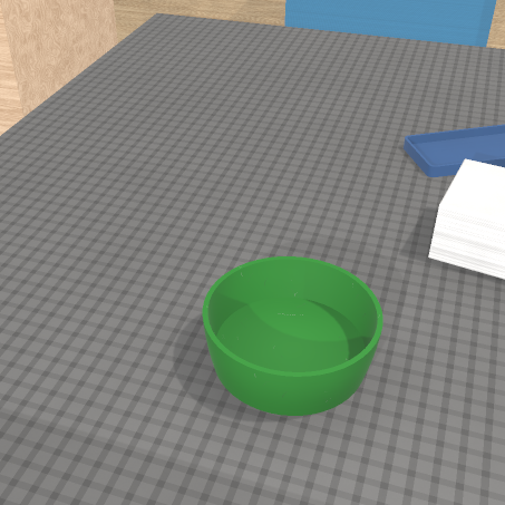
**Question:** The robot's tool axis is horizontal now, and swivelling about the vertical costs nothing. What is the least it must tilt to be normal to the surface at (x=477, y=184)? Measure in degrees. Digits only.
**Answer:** 90

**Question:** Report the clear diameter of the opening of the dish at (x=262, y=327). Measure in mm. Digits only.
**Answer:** 95

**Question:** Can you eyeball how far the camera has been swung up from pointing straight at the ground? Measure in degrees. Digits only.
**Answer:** 53

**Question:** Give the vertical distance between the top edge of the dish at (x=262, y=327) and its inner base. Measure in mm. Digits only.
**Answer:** 28

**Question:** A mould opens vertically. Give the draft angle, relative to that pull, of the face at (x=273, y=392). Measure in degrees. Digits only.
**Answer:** 8

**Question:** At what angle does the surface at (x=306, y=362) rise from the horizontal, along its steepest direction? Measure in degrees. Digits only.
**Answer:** 0

